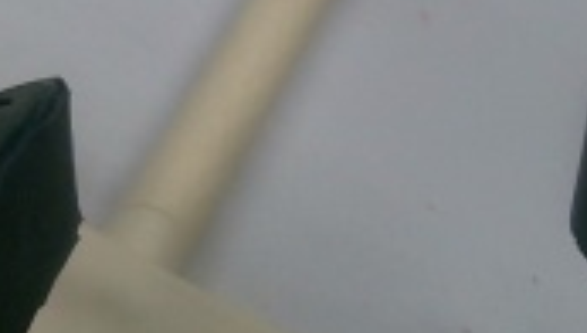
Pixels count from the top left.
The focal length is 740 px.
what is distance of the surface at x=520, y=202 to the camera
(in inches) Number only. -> 8.7
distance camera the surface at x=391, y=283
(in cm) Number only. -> 19.6
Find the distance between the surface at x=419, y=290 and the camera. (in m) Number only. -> 0.197
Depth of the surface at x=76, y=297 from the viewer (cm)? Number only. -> 14.8
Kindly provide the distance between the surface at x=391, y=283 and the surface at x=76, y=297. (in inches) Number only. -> 3.3
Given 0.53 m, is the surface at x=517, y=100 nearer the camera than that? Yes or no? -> Yes.
